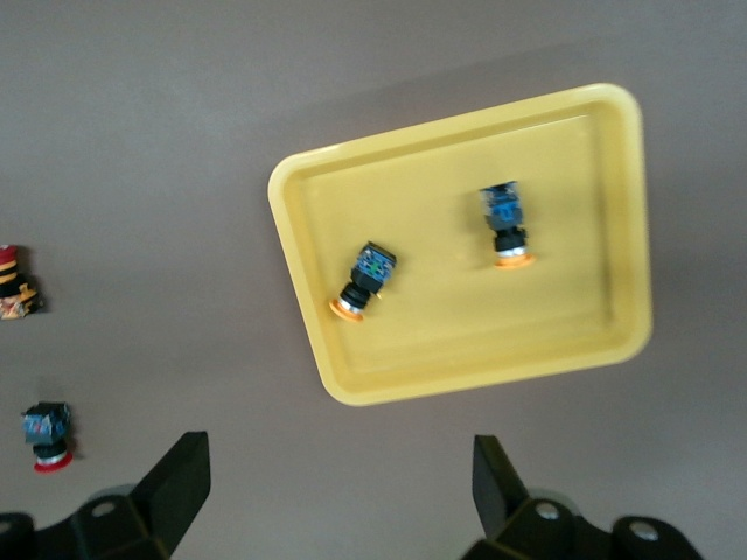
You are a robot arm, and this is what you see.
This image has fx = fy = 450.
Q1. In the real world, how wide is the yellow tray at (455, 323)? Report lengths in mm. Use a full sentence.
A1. The yellow tray at (455, 323) has a width of 333 millimetres.

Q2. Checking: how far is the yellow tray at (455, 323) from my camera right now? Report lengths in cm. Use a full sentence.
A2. From the lens, the yellow tray at (455, 323) is about 47.6 centimetres away.

